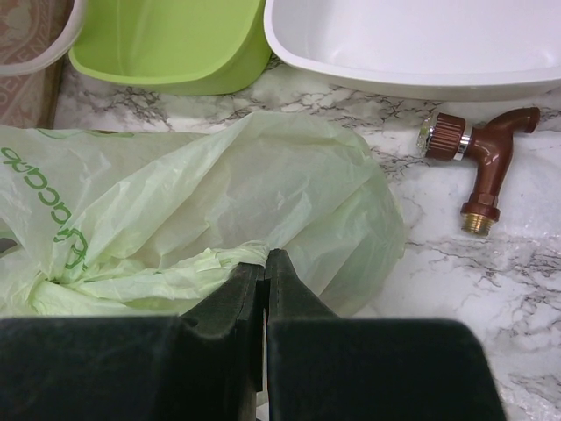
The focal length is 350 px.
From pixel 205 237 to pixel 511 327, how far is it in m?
0.24

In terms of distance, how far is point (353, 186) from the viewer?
0.20 metres

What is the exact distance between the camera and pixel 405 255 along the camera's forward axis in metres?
0.30

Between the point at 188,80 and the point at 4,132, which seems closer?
the point at 4,132

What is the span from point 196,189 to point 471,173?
234 mm

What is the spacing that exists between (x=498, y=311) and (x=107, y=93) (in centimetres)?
55.2

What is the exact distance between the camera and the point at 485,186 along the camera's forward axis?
0.872 feet

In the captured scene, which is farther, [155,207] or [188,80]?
[188,80]

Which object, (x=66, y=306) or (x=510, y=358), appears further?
(x=510, y=358)

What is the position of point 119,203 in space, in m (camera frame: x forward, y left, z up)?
(0.166, 0.079, 0.005)

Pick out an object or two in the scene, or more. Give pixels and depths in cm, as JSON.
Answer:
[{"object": "brown tap fitting", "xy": [486, 161], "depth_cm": 26.7}, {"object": "twisted bag handle", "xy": [159, 276], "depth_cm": 14.4}]

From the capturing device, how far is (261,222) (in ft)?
0.59

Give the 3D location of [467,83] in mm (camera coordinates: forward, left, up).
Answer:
(228, -124, 86)

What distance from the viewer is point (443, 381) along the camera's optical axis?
3.0 cm

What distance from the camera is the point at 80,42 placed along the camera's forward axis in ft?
1.40

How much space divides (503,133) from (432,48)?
11.0 cm

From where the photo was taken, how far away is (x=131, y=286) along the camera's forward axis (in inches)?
5.75

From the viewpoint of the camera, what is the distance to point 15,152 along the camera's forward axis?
6.82 inches
